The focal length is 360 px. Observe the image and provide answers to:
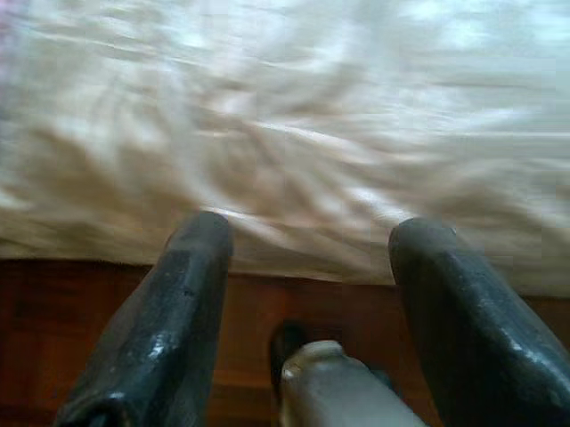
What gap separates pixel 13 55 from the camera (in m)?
0.27

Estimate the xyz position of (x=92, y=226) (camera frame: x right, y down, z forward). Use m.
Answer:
(-0.149, 0.010, 0.277)

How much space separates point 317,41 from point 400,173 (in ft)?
0.39

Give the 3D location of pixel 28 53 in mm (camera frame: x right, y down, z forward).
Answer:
(-196, -122, 273)

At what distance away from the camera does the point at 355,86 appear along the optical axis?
26.8 centimetres

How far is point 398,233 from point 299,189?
0.548 ft

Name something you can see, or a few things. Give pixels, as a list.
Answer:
- brown wooden floor [259, 311]

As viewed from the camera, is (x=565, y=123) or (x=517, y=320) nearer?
(x=517, y=320)

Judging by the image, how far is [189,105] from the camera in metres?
0.26

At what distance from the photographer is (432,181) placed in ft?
0.85

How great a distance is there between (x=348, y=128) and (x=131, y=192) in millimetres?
166

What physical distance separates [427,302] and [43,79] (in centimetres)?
31.1

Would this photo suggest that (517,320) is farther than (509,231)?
No

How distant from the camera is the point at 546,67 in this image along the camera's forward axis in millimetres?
267

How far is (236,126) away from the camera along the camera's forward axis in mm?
262

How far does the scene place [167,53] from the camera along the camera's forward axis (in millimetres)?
270

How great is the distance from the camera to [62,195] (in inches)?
10.58
